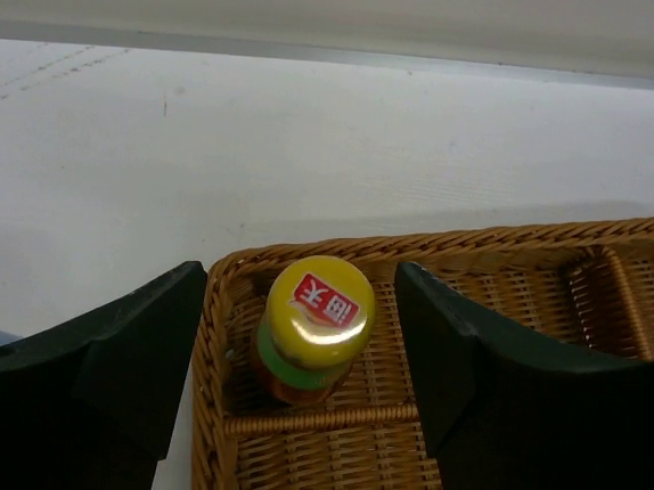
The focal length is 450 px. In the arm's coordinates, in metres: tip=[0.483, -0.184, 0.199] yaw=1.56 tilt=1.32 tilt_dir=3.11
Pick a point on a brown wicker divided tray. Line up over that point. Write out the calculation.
Brown wicker divided tray: at (599, 285)
Spot straight below the gripper: (297, 272)
Error right in the picture ≈ 0.213 m
Error up in the picture ≈ 0.041 m (as if seen from straight overhead; perspective puts the point's pixel below the landing spot)
Picture right, in the arm's axes = (cos(yaw), sin(yaw)) = (cos(1.56), sin(1.56)) = (0.011, 1.000)
Picture up, in the arm's axes = (-sin(yaw), cos(yaw)) = (-1.000, 0.011)
Move = error right · picture right + error up · picture up = 0.213 · (0.011, 1.000) + 0.041 · (-1.000, 0.011) = (-0.039, 0.213) m
Target = tip + move = (0.483, -0.184) + (-0.039, 0.213) = (0.444, 0.029) m
Length of the move = √((-0.039)² + 0.213²) = 0.217 m
Already lined up (within 0.02 m)? 0.217 ≥ 0.02, so no
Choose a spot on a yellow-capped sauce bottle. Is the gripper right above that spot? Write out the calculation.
Yellow-capped sauce bottle: at (318, 318)
Spot straight below the gripper: (297, 272)
Error right in the picture ≈ 0.006 m
Error up in the picture ≈ -0.018 m
Picture right, in the arm's axes = (cos(yaw), sin(yaw)) = (cos(1.56), sin(1.56)) = (0.011, 1.000)
Picture up, in the arm's axes = (-sin(yaw), cos(yaw)) = (-1.000, 0.011)
Move = error right · picture right + error up · picture up = 0.006 · (0.011, 1.000) + (-0.018) · (-1.000, 0.011) = (0.018, 0.006) m
Target = tip + move = (0.483, -0.184) + (0.018, 0.006) = (0.501, -0.178) m
Length of the move = √(0.018² + 0.006²) = 0.019 m
Lined up (within 0.02 m)? 0.019 < 0.02, so yes
